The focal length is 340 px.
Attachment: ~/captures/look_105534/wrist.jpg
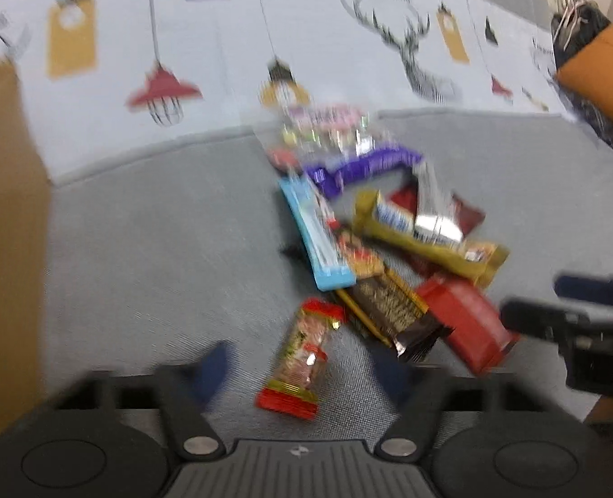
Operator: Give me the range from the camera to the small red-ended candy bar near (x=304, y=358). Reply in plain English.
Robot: Its depth is about 179 millimetres.
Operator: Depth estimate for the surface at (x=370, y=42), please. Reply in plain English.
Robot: 416 millimetres or so.
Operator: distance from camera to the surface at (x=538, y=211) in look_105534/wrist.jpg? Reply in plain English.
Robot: The surface at (x=538, y=211) in look_105534/wrist.jpg sits about 326 millimetres away.
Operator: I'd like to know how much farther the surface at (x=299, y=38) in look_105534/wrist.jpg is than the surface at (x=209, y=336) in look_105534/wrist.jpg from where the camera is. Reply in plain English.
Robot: About 182 millimetres further away.
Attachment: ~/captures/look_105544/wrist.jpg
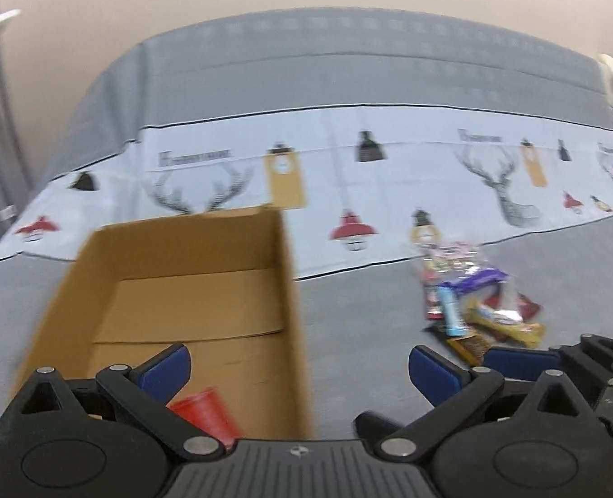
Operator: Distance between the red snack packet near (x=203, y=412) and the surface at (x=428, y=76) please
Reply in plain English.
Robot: Roughly 766 millimetres.
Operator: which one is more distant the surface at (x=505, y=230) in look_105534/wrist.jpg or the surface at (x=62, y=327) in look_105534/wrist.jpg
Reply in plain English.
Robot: That's the surface at (x=505, y=230) in look_105534/wrist.jpg.
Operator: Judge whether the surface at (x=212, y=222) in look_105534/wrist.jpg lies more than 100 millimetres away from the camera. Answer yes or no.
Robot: Yes.
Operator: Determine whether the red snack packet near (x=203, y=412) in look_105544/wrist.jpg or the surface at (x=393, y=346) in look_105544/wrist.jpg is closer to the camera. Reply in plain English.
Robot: the red snack packet near (x=203, y=412) in look_105544/wrist.jpg
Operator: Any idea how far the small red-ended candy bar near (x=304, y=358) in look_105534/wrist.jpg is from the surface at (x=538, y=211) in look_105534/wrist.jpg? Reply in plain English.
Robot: About 327 millimetres, straight-line.
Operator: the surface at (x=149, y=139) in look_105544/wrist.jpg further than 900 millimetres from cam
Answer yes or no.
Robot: No.
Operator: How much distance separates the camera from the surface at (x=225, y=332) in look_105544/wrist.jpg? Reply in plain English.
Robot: Estimated at 410 millimetres.
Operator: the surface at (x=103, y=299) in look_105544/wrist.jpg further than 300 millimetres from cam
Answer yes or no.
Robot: Yes.
